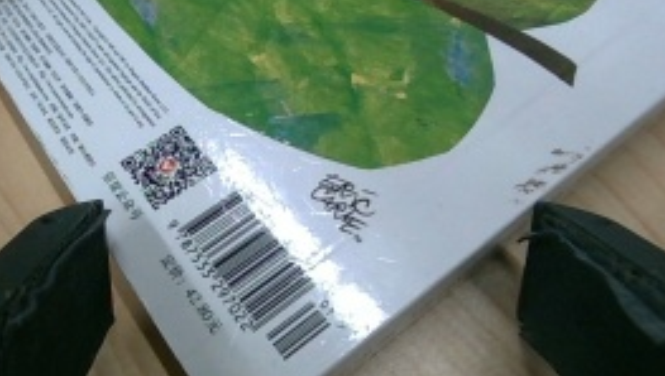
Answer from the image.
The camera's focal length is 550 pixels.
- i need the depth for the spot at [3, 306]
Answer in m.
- The distance between the lens and the spot at [3, 306] is 0.06 meters.
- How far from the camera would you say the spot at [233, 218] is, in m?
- The camera sees the spot at [233, 218] at a depth of 0.09 meters.
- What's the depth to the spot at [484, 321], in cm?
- Looking through the camera, the spot at [484, 321] is about 11 centimeters away.
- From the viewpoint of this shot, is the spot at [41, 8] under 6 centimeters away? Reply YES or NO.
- NO
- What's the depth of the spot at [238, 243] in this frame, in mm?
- The distance from the camera to the spot at [238, 243] is 89 millimeters.
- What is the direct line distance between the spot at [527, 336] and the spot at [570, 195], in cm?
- As the crow flies, the spot at [527, 336] to the spot at [570, 195] is 3 centimeters.
